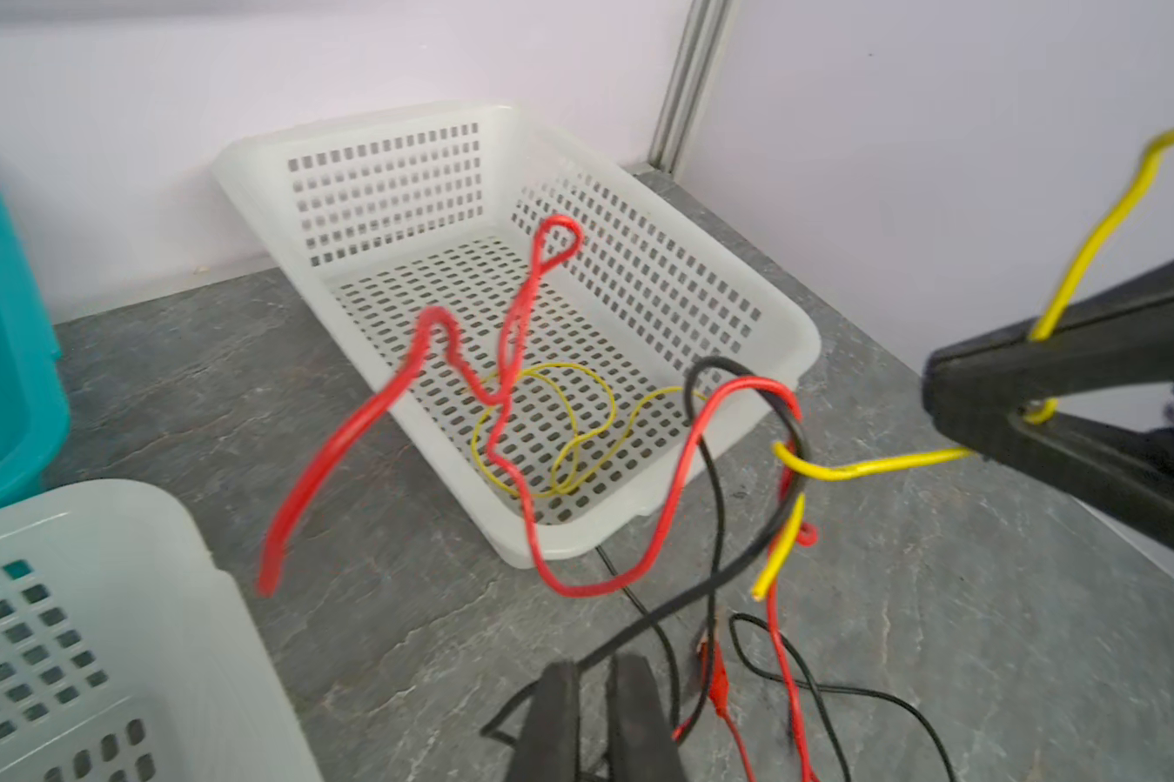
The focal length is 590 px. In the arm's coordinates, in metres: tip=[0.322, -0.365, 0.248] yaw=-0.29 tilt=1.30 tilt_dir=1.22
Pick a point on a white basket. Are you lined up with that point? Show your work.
White basket: at (395, 207)
Going straight down, the gripper lands: below the picture
Error right in the picture: about -0.117 m
Error up in the picture: about 0.401 m
Picture right, in the arm's axes = (cos(yaw), sin(yaw)) = (cos(-0.29), sin(-0.29)) = (0.958, -0.286)
Picture up, in the arm's axes = (-sin(yaw), cos(yaw)) = (0.286, 0.958)
Move = error right * picture right + error up * picture up = -0.117 * (0.958, -0.286) + 0.401 * (0.286, 0.958) = (0.003, 0.418) m
Target = tip + move = (0.322, -0.365) + (0.003, 0.418) = (0.325, 0.053) m
Length of the move = sqrt(0.003^2 + 0.418^2) = 0.418 m
Lined up (within 0.02 m)? 0.418 >= 0.02, so no
